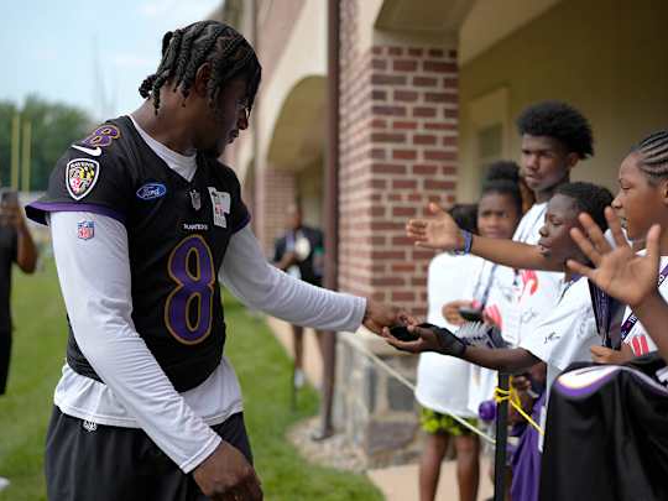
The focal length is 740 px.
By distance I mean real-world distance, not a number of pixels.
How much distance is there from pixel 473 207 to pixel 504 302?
37.4 inches

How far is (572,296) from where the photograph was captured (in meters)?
2.45

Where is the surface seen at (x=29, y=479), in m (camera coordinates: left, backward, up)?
(2.14, -5.32, -1.61)

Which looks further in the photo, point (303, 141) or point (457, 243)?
point (303, 141)

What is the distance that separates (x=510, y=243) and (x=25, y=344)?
10334mm

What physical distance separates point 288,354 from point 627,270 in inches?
338

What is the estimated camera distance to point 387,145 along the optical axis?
16.3 feet

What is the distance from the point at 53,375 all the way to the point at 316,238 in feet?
11.6

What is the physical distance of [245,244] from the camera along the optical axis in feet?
8.39

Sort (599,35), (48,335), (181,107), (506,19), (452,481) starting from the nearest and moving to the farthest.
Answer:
(181,107), (452,481), (599,35), (506,19), (48,335)

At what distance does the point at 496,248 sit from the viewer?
9.57ft

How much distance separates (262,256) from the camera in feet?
8.61

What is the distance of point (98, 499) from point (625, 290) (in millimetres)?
1506

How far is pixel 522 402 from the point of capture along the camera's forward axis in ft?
10.7

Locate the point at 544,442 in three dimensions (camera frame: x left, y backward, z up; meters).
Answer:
(-0.50, -1.73, -0.45)

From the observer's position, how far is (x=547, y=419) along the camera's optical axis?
1.74 metres

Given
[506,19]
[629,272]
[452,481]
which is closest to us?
[629,272]

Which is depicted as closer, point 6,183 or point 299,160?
point 299,160

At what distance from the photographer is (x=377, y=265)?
5.02 m

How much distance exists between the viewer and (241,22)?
1689 centimetres

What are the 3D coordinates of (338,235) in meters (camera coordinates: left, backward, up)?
(-0.04, -6.08, 0.12)

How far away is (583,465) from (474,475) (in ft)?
7.65

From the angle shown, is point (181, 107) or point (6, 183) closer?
point (181, 107)
